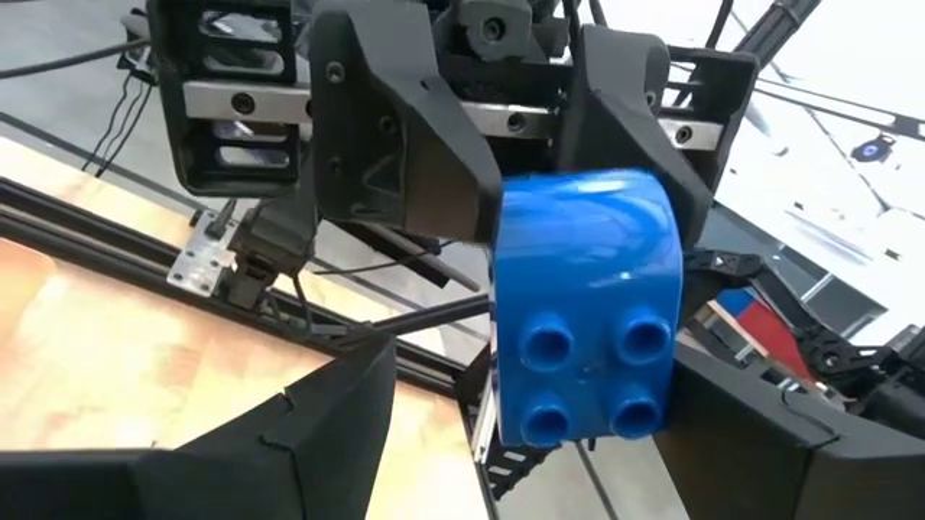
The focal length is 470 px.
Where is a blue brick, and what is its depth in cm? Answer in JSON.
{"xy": [586, 262], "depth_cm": 7.9}
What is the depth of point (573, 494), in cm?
216.8
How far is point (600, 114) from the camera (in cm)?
11.9
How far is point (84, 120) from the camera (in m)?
2.144
